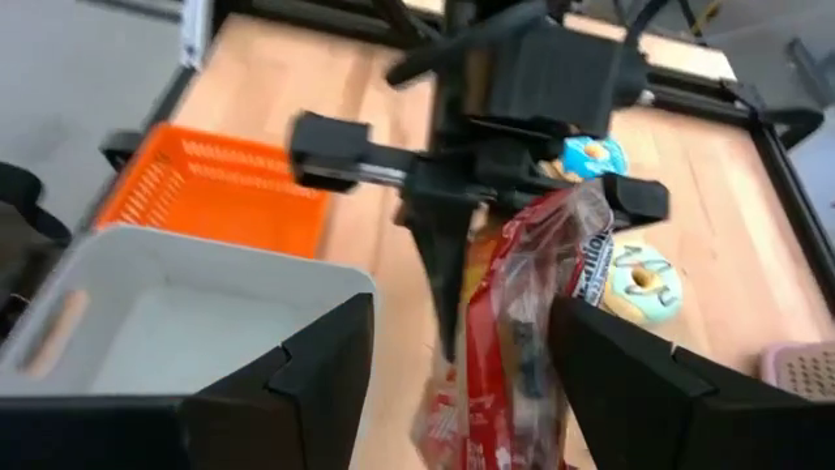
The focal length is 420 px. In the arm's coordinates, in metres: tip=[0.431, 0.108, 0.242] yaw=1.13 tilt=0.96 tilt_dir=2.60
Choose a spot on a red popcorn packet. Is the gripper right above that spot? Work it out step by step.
Red popcorn packet: at (522, 327)
Where the gripper would land: (386, 442)
Offset right in the image: about 0.015 m
Offset up in the image: about -0.005 m, ignoring height (the point only appears above the landing spot because of the viewpoint)
Image right, in the arm's axes = (cos(yaw), sin(yaw)) = (cos(1.13), sin(1.13)) = (0.427, 0.904)
Image up, in the arm's axes = (-sin(yaw), cos(yaw)) = (-0.904, 0.427)
Move = offset right * image right + offset up * image up = 0.015 * (0.427, 0.904) + (-0.005) * (-0.904, 0.427) = (0.011, 0.011) m
New position = tip + move = (0.431, 0.108) + (0.011, 0.011) = (0.442, 0.119) m
Distance to move = sqrt(0.011^2 + 0.011^2) = 0.016 m
Lined up (within 0.02 m)? 0.016 < 0.02, so yes
